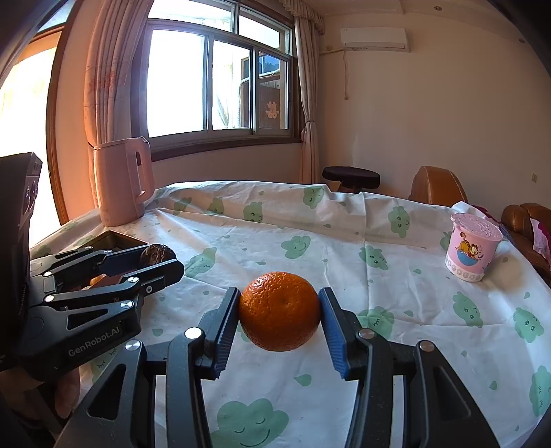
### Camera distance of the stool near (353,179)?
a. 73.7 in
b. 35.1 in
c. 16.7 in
a

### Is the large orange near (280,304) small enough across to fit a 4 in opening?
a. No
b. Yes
b

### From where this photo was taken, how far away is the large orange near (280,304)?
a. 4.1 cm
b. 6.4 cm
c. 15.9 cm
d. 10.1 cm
d

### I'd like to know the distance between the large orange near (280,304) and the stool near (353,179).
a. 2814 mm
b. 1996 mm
b

